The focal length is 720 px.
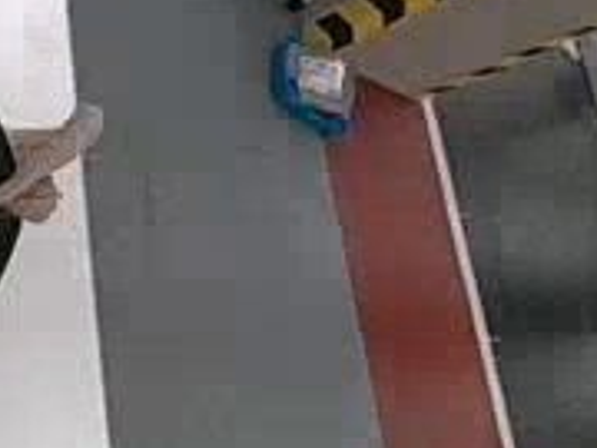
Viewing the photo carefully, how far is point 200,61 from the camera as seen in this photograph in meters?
1.868

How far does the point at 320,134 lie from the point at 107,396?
1.175 metres

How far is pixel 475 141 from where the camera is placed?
3.436 metres

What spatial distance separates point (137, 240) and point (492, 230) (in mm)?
2148

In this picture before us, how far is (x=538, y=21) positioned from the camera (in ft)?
7.962

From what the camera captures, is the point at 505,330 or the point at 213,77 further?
the point at 505,330

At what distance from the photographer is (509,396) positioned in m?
2.903

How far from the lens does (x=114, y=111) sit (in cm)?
156.2

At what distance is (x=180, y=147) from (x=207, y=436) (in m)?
0.662

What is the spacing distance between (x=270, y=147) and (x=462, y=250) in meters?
1.217

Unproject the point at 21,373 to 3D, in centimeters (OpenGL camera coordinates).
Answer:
(-13.6, -7.3, -34.9)

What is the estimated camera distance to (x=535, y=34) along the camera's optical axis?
2.520 m

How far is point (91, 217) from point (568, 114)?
4546 millimetres

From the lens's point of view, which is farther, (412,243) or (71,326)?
(412,243)

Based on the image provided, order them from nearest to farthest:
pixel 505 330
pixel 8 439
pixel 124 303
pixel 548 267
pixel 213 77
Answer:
pixel 8 439
pixel 124 303
pixel 213 77
pixel 505 330
pixel 548 267

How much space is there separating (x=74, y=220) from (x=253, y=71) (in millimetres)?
1711

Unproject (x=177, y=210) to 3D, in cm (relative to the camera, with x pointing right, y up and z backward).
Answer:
(-28.0, 3.1, -164.4)

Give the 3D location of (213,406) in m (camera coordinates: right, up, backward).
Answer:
(-0.186, -0.395, -1.569)

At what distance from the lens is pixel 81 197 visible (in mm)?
407

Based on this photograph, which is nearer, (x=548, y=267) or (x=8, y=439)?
(x=8, y=439)

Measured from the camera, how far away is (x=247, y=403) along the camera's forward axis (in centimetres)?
166.0

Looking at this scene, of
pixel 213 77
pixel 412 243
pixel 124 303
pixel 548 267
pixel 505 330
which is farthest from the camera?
pixel 548 267

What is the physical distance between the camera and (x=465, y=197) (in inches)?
123.07
